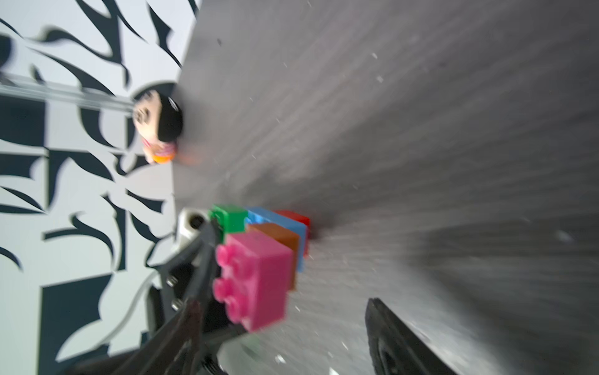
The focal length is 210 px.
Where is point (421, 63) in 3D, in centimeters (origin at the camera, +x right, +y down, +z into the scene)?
(6.5, -5.8, 10.3)

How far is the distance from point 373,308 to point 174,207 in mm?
746

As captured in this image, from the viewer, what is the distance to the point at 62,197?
0.559 meters

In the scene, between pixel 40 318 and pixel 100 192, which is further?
pixel 100 192

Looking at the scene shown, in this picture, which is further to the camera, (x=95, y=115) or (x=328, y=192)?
(x=95, y=115)

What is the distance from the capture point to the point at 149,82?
62.6cm

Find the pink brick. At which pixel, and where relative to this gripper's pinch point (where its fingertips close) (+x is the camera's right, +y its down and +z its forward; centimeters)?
(256,278), offset (-1.4, -1.5, -0.5)

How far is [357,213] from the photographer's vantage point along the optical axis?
0.134 metres

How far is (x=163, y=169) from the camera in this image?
2.344 ft

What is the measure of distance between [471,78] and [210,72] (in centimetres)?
37.6

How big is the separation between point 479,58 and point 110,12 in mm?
623

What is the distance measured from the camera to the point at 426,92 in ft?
0.332

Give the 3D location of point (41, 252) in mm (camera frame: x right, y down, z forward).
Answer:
(-611, 145, 517)

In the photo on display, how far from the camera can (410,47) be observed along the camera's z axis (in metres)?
0.107

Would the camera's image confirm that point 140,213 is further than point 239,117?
Yes

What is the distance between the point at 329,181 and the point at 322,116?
0.150 ft

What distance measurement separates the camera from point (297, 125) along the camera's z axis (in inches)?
7.04

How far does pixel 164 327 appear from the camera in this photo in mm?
79
